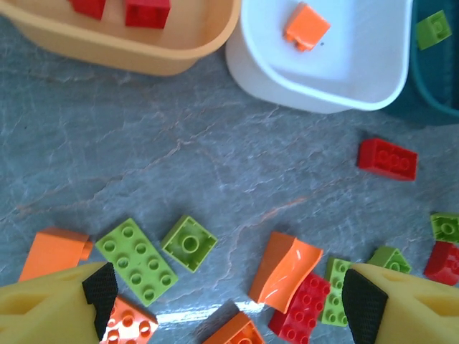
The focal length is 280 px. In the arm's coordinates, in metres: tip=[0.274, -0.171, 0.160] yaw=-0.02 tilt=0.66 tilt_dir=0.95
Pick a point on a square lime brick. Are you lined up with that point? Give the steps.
Square lime brick: pixel (189, 243)
Where the gripper would land if lowered straight down: (158, 229)
Error right in the image ≈ 0.021 m
Error up in the image ≈ -0.010 m
Image right, in the arm's axes = (cos(yaw), sin(yaw)) = (cos(-0.02), sin(-0.02)) = (1.000, -0.020)
Image up, in the arm's axes = (-sin(yaw), cos(yaw)) = (0.020, 1.000)
Move = error right · image right + error up · image up = 0.021 · (1.000, -0.020) + (-0.010) · (0.020, 1.000) = (0.021, -0.010) m
New position = tip + move = (0.274, -0.171) + (0.021, -0.010) = (0.295, -0.181) m
Distance to move = √(0.021² + (-0.010)²) = 0.023 m
Lined up (within 0.02 m)? 0.023 ≥ 0.02, so no
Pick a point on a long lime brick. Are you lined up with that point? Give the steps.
Long lime brick: pixel (135, 259)
Where the gripper would land if lowered straight down: (158, 229)
Error right in the image ≈ -0.019 m
Error up in the image ≈ -0.020 m
Image right, in the arm's axes = (cos(yaw), sin(yaw)) = (cos(-0.02), sin(-0.02)) = (1.000, -0.020)
Image up, in the arm's axes = (-sin(yaw), cos(yaw)) = (0.020, 1.000)
Move = error right · image right + error up · image up = -0.019 · (1.000, -0.020) + (-0.020) · (0.020, 1.000) = (-0.019, -0.020) m
New position = tip + move = (0.274, -0.171) + (-0.019, -0.020) = (0.255, -0.191) m
Distance to move = √((-0.019)² + (-0.020)²) = 0.028 m
Lined up (within 0.02 m)? 0.028 ≥ 0.02, so no
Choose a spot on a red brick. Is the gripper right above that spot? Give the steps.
Red brick: pixel (305, 308)
Where the gripper would land if lowered straight down: (158, 229)
Error right in the image ≈ 0.129 m
Error up in the image ≈ -0.076 m
Image right, in the arm's axes = (cos(yaw), sin(yaw)) = (cos(-0.02), sin(-0.02)) = (1.000, -0.020)
Image up, in the arm's axes = (-sin(yaw), cos(yaw)) = (0.020, 1.000)
Move = error right · image right + error up · image up = 0.129 · (1.000, -0.020) + (-0.076) · (0.020, 1.000) = (0.127, -0.079) m
New position = tip + move = (0.274, -0.171) + (0.127, -0.079) = (0.401, -0.250) m
Distance to move = √(0.127² + (-0.079)²) = 0.150 m
Lined up (within 0.02 m)? 0.150 ≥ 0.02, so no
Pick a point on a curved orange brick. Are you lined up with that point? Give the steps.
Curved orange brick: pixel (285, 265)
Where the gripper would land if lowered straight down: (158, 229)
Error right in the image ≈ 0.103 m
Error up in the image ≈ -0.033 m
Image right, in the arm's axes = (cos(yaw), sin(yaw)) = (cos(-0.02), sin(-0.02)) = (1.000, -0.020)
Image up, in the arm's axes = (-sin(yaw), cos(yaw)) = (0.020, 1.000)
Move = error right · image right + error up · image up = 0.103 · (1.000, -0.020) + (-0.033) · (0.020, 1.000) = (0.102, -0.035) m
New position = tip + move = (0.274, -0.171) + (0.102, -0.035) = (0.376, -0.206) m
Distance to move = √(0.102² + (-0.035)²) = 0.108 m
Lined up (within 0.02 m)? 0.108 ≥ 0.02, so no
